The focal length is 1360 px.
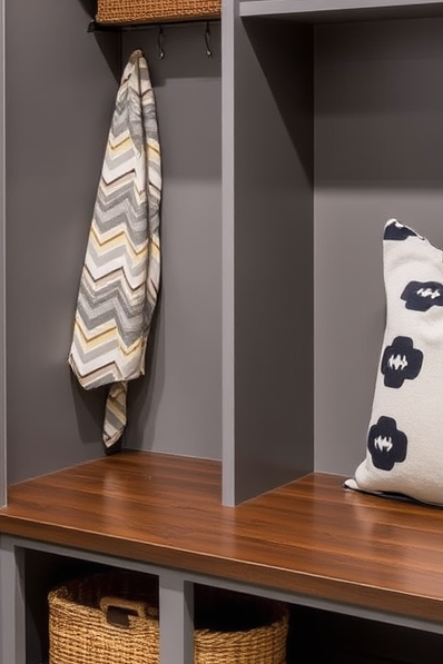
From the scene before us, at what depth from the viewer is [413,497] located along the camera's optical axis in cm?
282

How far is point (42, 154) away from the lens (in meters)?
3.02

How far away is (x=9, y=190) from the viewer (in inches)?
115

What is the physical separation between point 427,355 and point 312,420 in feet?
1.53

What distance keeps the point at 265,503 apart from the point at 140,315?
0.55m

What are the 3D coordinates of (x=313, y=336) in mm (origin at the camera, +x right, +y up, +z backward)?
(205, -8, -3090)

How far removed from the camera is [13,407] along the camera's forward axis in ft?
9.91

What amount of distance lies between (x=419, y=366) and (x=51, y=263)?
2.89ft

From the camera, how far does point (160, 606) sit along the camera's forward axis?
2.71 m

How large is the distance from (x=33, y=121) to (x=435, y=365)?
3.37 feet

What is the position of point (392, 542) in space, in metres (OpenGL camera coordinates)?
(0.32, -0.39, -2.61)

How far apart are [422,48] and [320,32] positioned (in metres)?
0.25

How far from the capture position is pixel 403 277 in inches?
110

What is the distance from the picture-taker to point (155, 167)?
3.18 m

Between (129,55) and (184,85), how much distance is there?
169 mm

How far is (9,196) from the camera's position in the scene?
2931 mm

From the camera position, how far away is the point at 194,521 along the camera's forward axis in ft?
9.16

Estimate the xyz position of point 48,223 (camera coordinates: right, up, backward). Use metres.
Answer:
(-0.39, 0.25, -3.06)
